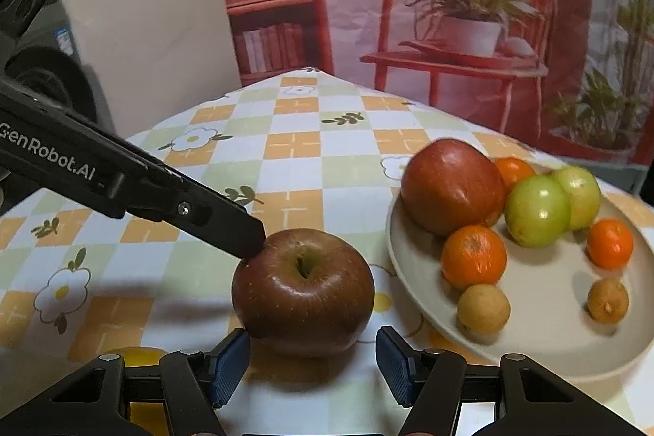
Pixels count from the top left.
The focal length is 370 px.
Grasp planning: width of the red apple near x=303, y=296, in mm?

around 56 mm

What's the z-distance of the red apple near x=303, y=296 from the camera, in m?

around 0.133 m

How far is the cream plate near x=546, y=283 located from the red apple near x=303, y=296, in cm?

around 16.2 cm

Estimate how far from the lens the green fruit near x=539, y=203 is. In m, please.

around 0.195 m

